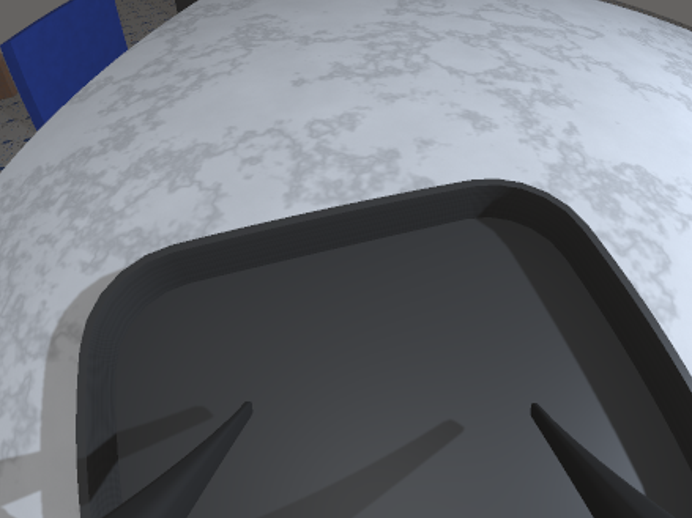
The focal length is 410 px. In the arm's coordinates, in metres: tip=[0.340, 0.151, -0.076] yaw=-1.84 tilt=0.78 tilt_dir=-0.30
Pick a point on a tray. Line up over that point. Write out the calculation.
Tray: pixel (394, 435)
Where the gripper would land if it went straight down: (389, 426)
Offset right in the image ≈ 0.002 m
Offset up in the image ≈ -0.005 m
Image right, in the arm's axes = (cos(yaw), sin(yaw)) = (cos(-1.84), sin(-1.84)) = (-0.266, -0.964)
Image up, in the arm's axes = (-sin(yaw), cos(yaw)) = (0.964, -0.266)
Move = offset right · image right + offset up · image up = 0.002 · (-0.266, -0.964) + (-0.005) · (0.964, -0.266) = (-0.005, -0.001) m
Target = tip + move = (0.340, 0.151) + (-0.005, -0.001) = (0.335, 0.150) m
Length of the move = √((-0.005)² + (-0.001)²) = 0.005 m
Already lined up (within 0.02 m)? 0.005 < 0.02, so yes
